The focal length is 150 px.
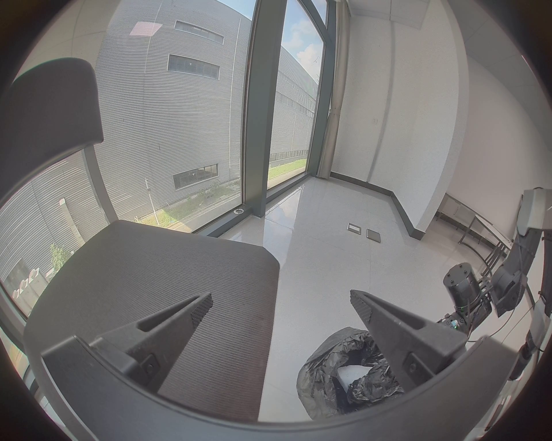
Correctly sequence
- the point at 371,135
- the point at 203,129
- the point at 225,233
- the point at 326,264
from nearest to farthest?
the point at 203,129 < the point at 326,264 < the point at 225,233 < the point at 371,135

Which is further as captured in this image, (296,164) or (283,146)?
(296,164)

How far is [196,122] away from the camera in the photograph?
1.842 ft

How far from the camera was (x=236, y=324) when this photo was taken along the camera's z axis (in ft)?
0.41

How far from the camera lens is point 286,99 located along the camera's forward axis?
1.06 meters

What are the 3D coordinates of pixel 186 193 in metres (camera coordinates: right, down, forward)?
(-0.449, -0.140, 0.667)

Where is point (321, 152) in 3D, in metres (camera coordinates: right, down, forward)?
(0.655, -0.992, 1.988)

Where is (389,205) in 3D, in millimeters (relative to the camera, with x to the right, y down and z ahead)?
(1459, -202, 1630)

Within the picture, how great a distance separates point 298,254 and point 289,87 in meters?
1.38

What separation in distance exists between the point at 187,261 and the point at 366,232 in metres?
1.22

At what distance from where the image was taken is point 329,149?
192.4 cm

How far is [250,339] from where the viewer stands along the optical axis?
0.380ft

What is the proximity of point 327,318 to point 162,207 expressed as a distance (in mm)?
860

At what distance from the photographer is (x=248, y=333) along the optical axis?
0.396 feet

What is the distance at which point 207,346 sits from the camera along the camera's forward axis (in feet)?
0.33

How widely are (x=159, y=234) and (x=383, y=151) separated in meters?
2.57

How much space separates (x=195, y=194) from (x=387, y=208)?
1.92 meters

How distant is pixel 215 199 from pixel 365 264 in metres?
0.98

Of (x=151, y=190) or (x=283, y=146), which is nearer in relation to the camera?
(x=151, y=190)

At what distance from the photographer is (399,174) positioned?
176.5 cm

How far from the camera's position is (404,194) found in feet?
4.82

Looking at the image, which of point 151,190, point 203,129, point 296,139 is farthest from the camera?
point 296,139

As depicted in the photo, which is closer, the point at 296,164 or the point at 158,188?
the point at 158,188
